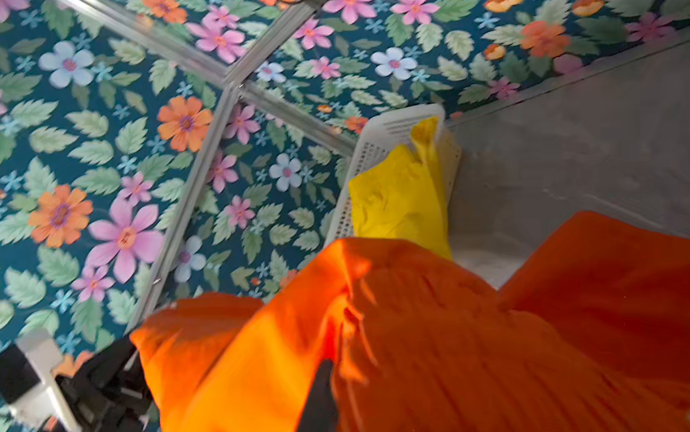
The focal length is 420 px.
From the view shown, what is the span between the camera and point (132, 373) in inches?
17.70

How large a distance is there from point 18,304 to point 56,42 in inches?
18.04

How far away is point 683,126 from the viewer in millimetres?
500

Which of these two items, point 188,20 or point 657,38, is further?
point 188,20

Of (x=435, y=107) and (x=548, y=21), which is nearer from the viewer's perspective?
(x=548, y=21)

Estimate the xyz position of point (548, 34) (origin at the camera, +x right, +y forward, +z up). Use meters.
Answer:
(0.323, 0.617, 0.269)

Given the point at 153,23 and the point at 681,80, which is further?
the point at 153,23

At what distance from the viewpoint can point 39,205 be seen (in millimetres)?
767

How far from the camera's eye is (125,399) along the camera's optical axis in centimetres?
43.9

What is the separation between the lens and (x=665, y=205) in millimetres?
499

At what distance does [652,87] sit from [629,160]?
0.103m

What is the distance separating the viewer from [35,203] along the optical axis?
0.764m

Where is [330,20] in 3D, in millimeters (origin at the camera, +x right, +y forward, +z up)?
(-24, 707, 332)

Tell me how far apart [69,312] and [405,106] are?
74.9 centimetres

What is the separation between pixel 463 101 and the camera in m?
0.829

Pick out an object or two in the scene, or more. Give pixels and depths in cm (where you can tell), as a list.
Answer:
- white perforated plastic basket (378, 150)
- bright yellow shorts (399, 195): 82.7 cm

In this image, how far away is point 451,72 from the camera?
2.493 feet

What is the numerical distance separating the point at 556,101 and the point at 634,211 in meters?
0.221
